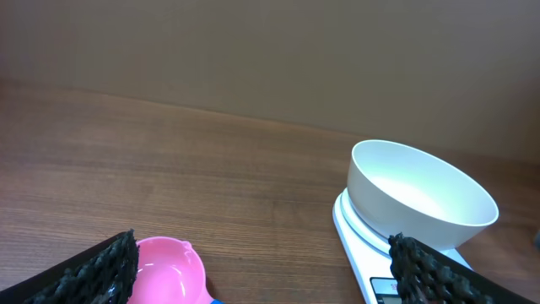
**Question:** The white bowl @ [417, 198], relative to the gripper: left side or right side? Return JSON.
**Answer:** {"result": "right"}

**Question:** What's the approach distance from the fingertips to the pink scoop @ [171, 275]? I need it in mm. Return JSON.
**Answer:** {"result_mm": 101}

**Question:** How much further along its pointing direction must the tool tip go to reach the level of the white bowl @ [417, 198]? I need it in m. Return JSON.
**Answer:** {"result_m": 0.245}

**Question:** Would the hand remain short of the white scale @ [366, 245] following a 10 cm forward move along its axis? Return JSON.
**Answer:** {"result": true}

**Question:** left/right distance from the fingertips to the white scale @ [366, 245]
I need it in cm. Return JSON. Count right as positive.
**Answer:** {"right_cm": 11.2}

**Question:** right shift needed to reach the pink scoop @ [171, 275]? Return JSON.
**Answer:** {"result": false}

